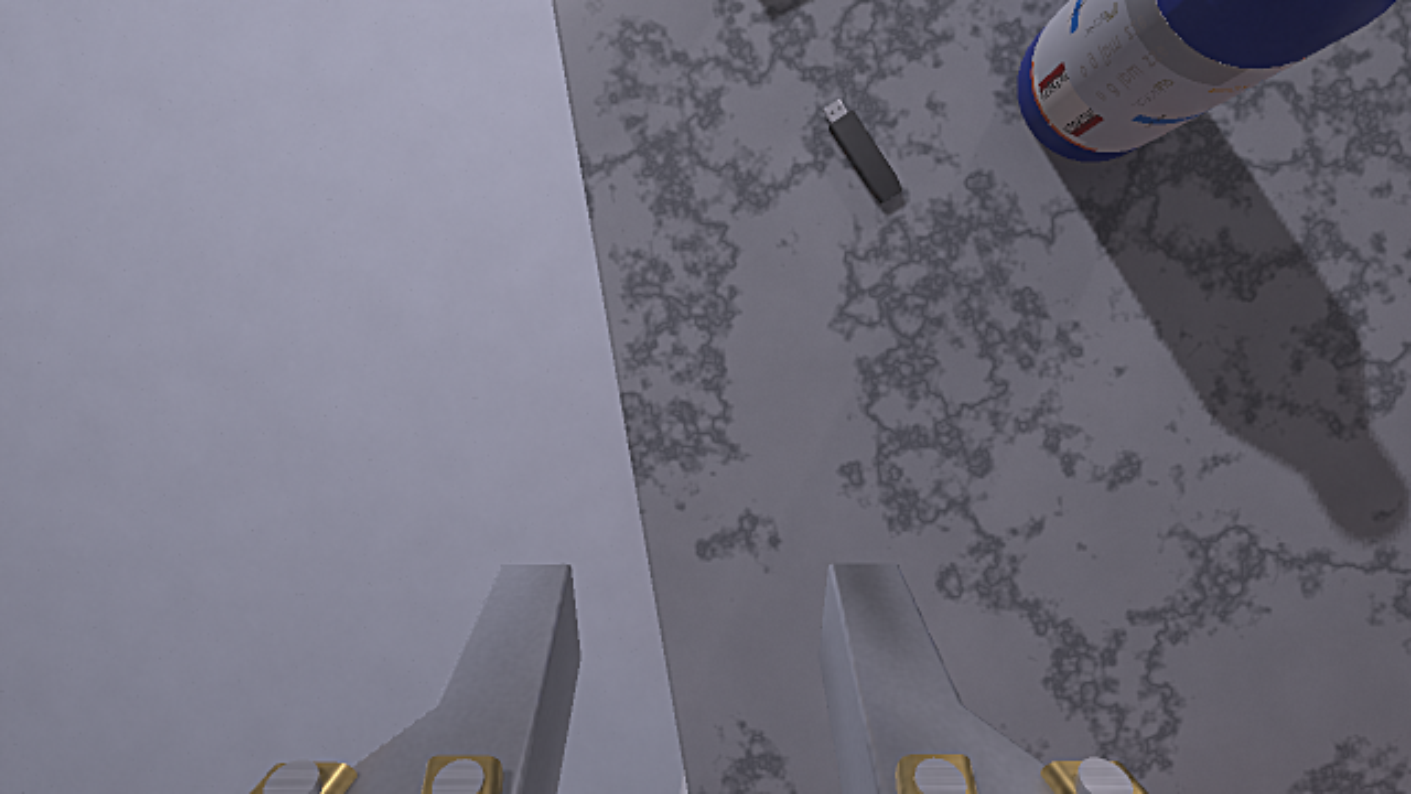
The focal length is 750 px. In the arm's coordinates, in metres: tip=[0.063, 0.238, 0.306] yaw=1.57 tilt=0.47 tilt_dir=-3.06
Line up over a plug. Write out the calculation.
Plug: pixel (863, 153)
Going straight down, the gripper lands at: (722, 443)
Error right in the image ≈ 0.058 m
Error up in the image ≈ 0.122 m
Image right, in the arm's axes = (cos(yaw), sin(yaw)) = (cos(1.57), sin(1.57)) = (0.001, 1.000)
Image up, in the arm's axes = (-sin(yaw), cos(yaw)) = (-1.000, 0.001)
Move = error right * image right + error up * image up = 0.058 * (0.001, 1.000) + 0.122 * (-1.000, 0.001) = (-0.122, 0.058) m
Goal = tip + move = (0.063, 0.238) + (-0.122, 0.058) = (-0.059, 0.296) m
Distance to move = sqrt((-0.122)^2 + 0.058^2) = 0.135 m
Lined up already (within 0.02 m)? 0.135 >= 0.02, so no
